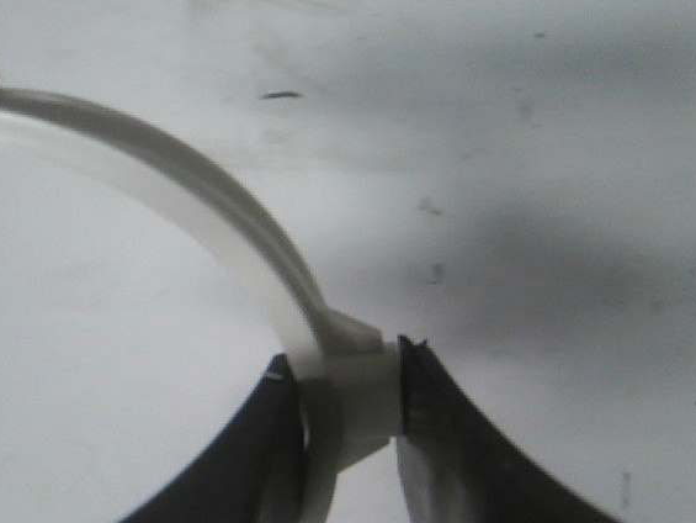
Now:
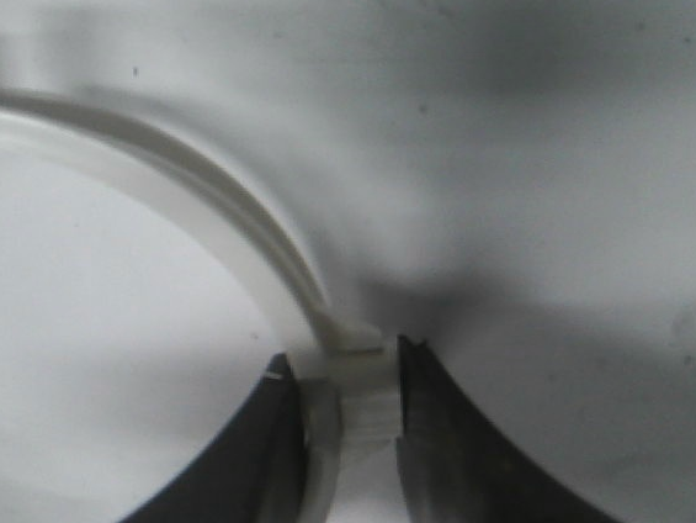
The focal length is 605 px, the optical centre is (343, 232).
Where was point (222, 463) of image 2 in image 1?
on the gripper
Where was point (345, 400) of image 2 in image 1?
moved
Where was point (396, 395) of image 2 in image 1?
moved
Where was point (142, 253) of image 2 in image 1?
out of view
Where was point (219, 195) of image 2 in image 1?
moved
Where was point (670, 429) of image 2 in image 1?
out of view
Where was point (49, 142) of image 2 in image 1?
moved
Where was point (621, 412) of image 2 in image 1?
out of view
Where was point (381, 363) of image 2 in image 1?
moved
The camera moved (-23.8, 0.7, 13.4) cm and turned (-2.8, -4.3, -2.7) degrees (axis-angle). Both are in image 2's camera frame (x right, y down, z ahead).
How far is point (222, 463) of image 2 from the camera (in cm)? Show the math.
Match in image 1: it moves with the camera, so can't triangulate
Depth ≈ 7.7 cm
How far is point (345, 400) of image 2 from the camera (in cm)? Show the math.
Match in image 1: it moved, so can't triangulate
Depth ≈ 10.6 cm
